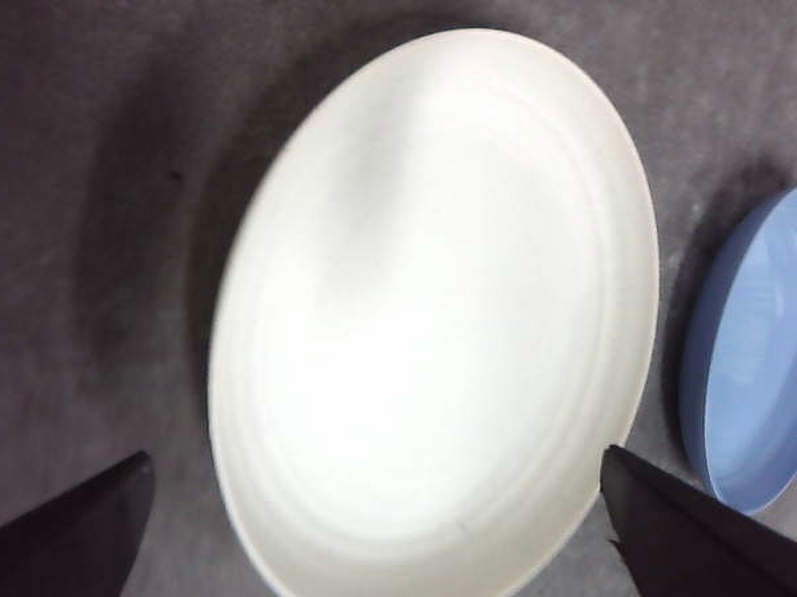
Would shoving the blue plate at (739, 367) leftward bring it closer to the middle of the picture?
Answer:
yes
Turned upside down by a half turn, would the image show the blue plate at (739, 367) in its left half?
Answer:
yes
